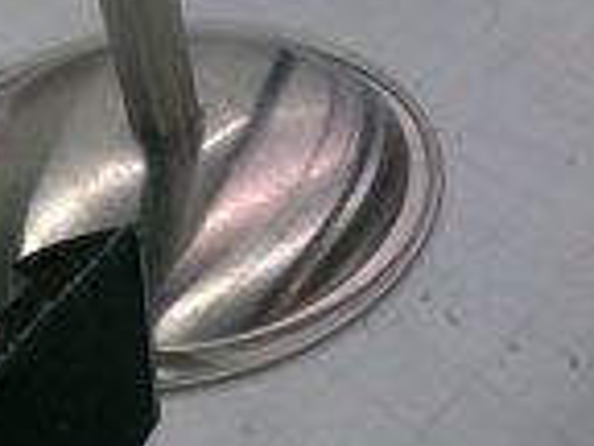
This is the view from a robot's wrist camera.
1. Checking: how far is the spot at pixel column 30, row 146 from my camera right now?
roughly 26.1 cm
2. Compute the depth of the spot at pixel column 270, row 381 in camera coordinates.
roughly 20.5 cm
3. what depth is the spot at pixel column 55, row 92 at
roughly 27.7 cm
